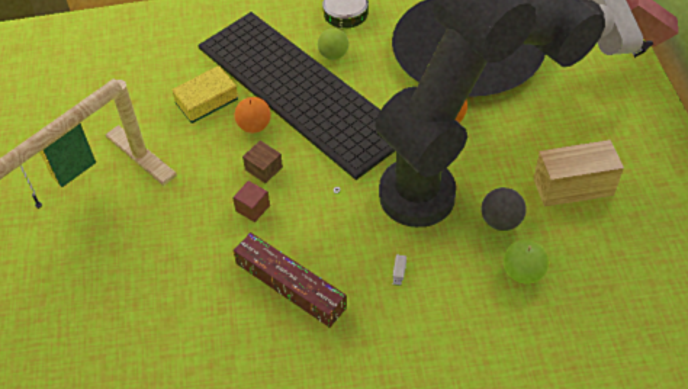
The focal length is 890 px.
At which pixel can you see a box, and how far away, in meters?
(291,279), 1.301 meters

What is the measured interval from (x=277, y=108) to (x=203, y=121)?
13.3 cm

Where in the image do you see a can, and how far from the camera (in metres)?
(346, 7), 1.654 metres

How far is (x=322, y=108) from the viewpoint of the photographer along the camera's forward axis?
1.530 meters

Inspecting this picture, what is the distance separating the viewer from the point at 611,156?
138.4 cm

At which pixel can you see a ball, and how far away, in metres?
[504, 209], 1.343 metres

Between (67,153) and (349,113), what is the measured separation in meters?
0.476

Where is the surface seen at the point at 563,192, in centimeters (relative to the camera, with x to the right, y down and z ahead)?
(33.2, -0.4, 139.4)

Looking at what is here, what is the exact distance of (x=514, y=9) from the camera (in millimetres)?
1142

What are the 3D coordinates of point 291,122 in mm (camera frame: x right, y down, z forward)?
(-91, -123, 1519)

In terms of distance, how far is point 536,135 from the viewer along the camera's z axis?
4.927 feet

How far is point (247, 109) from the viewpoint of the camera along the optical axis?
148.2cm

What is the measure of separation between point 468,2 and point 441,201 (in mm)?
341

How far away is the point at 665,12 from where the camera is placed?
1497 mm

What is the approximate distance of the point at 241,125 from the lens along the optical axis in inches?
58.76

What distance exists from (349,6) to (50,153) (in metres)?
0.635

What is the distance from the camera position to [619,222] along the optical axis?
139.5cm
